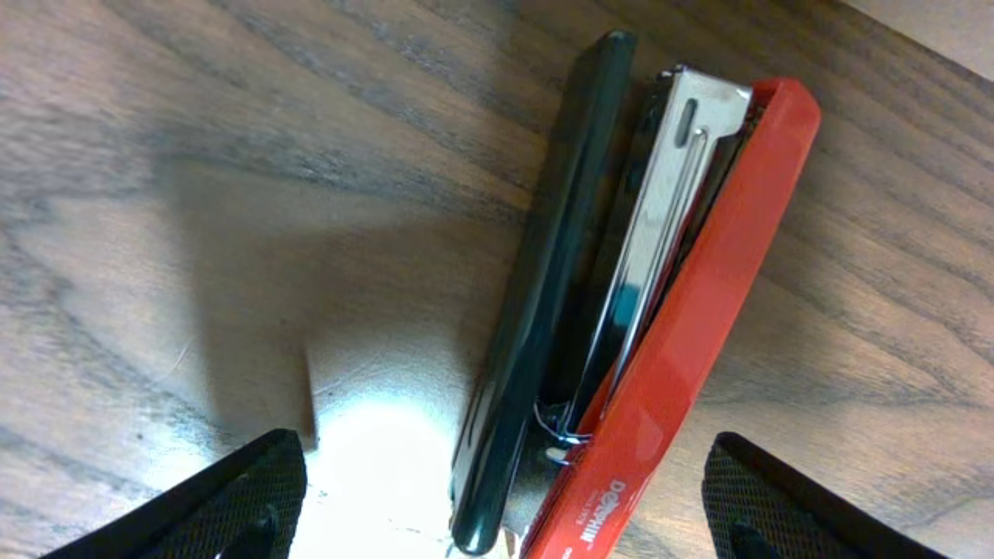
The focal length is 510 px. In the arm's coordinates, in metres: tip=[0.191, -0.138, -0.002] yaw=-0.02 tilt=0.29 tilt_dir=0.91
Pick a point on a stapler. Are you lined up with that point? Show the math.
Stapler: at (615, 323)
Where the gripper would land: (496, 458)
Error right in the picture ~ 0.019 m
Error up in the picture ~ 0.028 m
Picture right, in the arm's axes = (cos(yaw), sin(yaw)) = (cos(-0.02), sin(-0.02)) = (1.000, -0.020)
Picture up, in the arm's axes = (-sin(yaw), cos(yaw)) = (0.020, 1.000)
Move = error right * picture right + error up * picture up = 0.019 * (1.000, -0.020) + 0.028 * (0.020, 1.000) = (0.020, 0.028) m
Goal = tip + move = (0.191, -0.138) + (0.020, 0.028) = (0.211, -0.110) m
Distance to move = sqrt(0.020**2 + 0.028**2) = 0.034 m
Lined up (within 0.02 m)? 0.034 >= 0.02, so no
